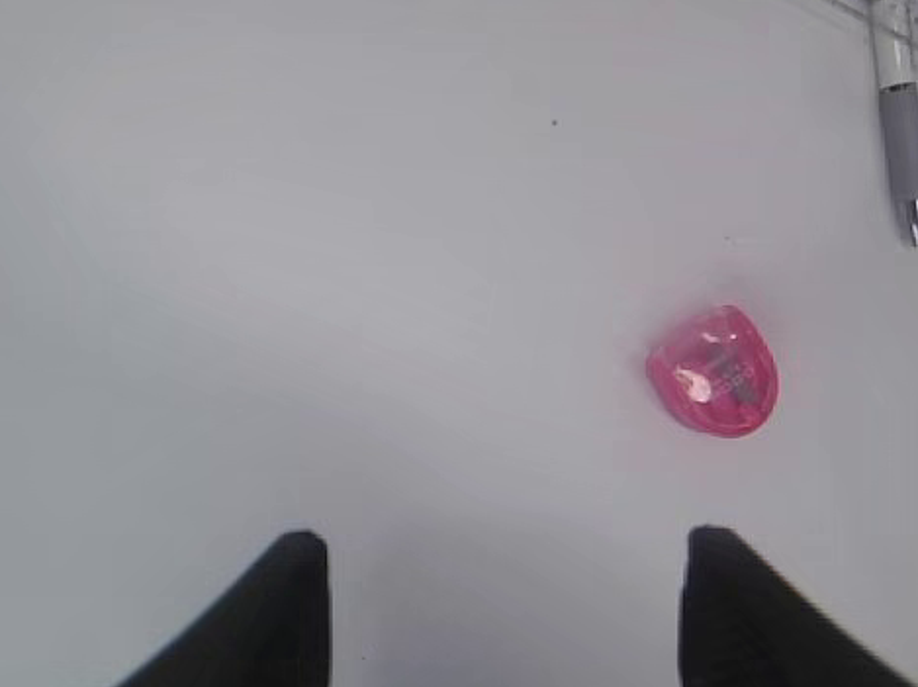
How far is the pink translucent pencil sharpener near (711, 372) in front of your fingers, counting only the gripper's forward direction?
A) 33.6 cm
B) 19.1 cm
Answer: B
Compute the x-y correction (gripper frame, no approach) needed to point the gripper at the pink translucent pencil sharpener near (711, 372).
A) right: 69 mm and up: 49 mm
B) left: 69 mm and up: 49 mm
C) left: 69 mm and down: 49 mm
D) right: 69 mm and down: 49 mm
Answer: D
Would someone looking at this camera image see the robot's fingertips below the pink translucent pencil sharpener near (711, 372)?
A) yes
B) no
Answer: A
